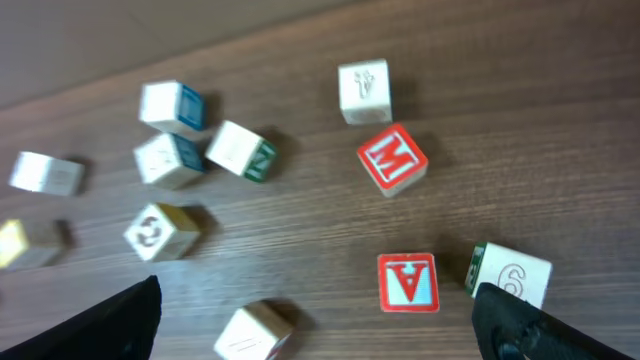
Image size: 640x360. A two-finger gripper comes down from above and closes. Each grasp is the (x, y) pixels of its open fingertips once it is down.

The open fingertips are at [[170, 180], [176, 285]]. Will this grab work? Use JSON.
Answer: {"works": false, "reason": "blocked"}

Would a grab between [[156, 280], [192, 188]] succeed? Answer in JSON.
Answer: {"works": true}

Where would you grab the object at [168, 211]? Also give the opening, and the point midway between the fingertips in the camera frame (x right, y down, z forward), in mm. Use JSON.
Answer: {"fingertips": [[139, 266], [206, 200]], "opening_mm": 73, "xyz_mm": [-109, 41, 243]}

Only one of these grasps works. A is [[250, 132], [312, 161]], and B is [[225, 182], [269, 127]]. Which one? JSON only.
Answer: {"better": "B", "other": "finger_hits_object"}

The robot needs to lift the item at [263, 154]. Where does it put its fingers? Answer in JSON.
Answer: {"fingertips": [[246, 120], [251, 196]]}

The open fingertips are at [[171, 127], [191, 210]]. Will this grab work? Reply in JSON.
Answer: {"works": false, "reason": "blocked"}

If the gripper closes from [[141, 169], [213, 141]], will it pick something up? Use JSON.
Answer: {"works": true}

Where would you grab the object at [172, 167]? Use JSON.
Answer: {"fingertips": [[146, 194], [216, 138]]}

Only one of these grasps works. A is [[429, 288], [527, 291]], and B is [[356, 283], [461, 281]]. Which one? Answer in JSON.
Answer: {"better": "B", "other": "finger_hits_object"}

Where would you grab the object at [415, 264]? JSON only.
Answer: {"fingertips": [[364, 279], [452, 279]]}

